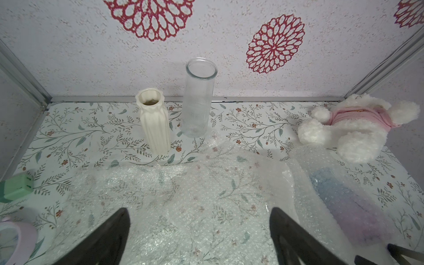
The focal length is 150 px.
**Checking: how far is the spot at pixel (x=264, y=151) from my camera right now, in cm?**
I'd estimate 44.5 centimetres.

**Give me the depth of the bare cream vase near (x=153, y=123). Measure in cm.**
Close to 28.9 centimetres.

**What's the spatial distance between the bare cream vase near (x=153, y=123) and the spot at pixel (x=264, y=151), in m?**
Just about 0.329 metres.

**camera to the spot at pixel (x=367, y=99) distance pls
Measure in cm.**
Maybe 46.1 centimetres.

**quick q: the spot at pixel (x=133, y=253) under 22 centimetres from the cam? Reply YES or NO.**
NO

